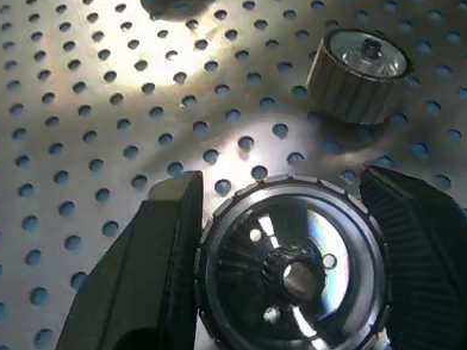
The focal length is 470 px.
[request] How wide is the metal roller near (x=359, y=70) where the fingers would close on it? A rough figure will do.
[reply] I'd estimate 3 cm.
[request] what depth is the metal roller near (x=359, y=70) at
A rough figure will do.
[reply] It's 17 cm away.
